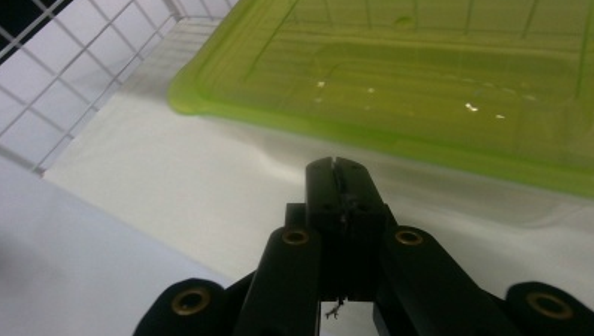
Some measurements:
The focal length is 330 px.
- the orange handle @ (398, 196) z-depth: not in frame
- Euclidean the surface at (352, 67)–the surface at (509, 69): 73 mm
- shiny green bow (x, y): no shiny green bow visible
